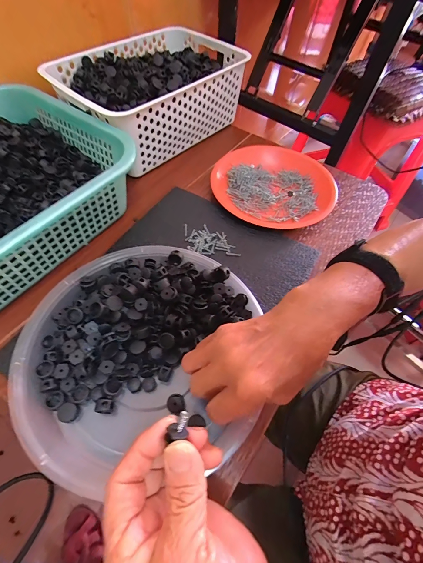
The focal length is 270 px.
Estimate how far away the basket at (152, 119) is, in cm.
48.2
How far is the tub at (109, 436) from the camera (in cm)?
27.4
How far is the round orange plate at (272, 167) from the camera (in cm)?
44.3
